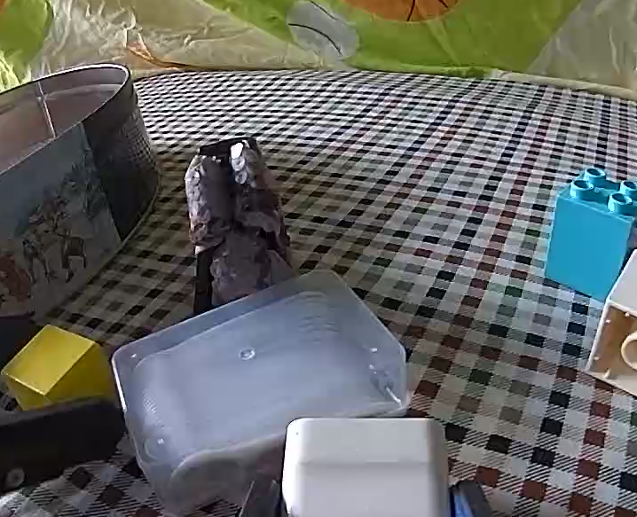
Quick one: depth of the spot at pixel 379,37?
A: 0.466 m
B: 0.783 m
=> A
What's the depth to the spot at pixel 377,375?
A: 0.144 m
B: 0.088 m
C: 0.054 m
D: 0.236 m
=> A
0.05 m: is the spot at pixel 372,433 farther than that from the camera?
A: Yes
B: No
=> A
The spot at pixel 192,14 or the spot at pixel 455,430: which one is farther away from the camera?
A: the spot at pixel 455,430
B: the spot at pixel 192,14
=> B
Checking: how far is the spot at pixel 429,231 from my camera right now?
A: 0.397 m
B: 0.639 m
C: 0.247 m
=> C
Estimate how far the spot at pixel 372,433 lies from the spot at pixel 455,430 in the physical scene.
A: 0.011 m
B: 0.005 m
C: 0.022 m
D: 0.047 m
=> D
